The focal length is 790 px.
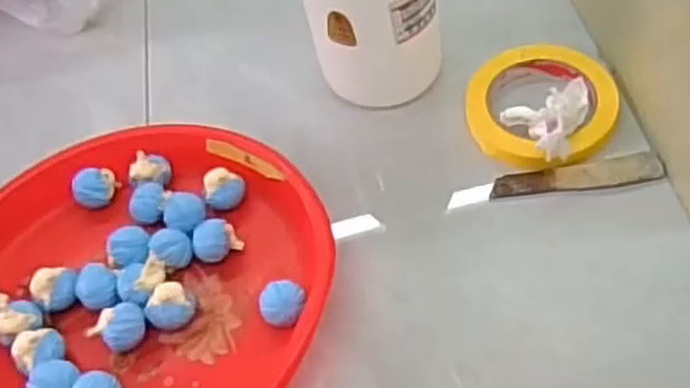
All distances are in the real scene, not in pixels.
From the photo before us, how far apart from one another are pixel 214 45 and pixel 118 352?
0.28 metres

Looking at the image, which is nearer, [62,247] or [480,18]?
[62,247]

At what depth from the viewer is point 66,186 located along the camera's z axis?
57.7 cm

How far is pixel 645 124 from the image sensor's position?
0.53 meters

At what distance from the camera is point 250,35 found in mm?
685

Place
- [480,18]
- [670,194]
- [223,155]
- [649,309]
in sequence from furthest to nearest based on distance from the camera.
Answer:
[480,18]
[223,155]
[670,194]
[649,309]

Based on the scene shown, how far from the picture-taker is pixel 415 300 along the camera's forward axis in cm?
50.2

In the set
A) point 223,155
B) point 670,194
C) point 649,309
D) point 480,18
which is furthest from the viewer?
point 480,18

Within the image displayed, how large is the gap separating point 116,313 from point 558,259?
274 mm

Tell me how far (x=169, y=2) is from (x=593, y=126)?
394mm

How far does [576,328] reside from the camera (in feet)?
1.54

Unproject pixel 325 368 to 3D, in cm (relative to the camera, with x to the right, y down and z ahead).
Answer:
(-0.9, 10.2, 48.2)

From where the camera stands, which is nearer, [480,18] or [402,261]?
[402,261]

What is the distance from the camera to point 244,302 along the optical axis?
51.9 centimetres

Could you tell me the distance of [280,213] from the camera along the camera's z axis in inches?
21.22

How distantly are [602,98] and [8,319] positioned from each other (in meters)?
0.41

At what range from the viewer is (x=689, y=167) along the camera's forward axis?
478 millimetres

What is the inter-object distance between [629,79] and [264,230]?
10.98 inches

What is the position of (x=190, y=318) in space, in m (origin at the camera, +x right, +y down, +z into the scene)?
(-0.092, 0.074, 0.510)

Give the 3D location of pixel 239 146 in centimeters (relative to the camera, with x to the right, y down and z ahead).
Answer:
(-7.1, -3.4, 56.1)

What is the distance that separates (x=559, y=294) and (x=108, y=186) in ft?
1.03

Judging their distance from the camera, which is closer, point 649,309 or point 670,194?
point 649,309

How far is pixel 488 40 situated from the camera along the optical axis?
62.1cm
